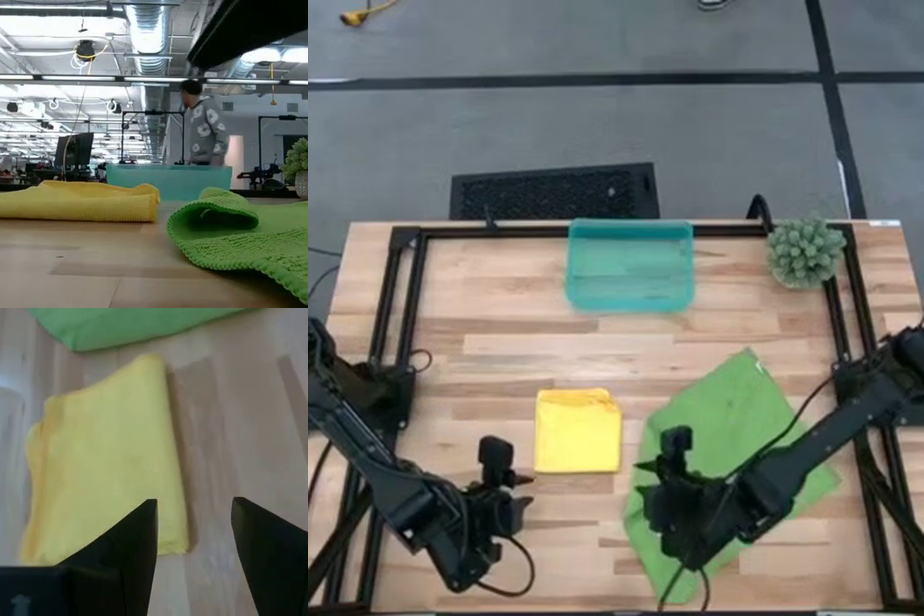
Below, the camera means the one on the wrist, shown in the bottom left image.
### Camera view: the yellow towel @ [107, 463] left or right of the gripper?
left

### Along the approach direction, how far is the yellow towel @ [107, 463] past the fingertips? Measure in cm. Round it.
13 centimetres

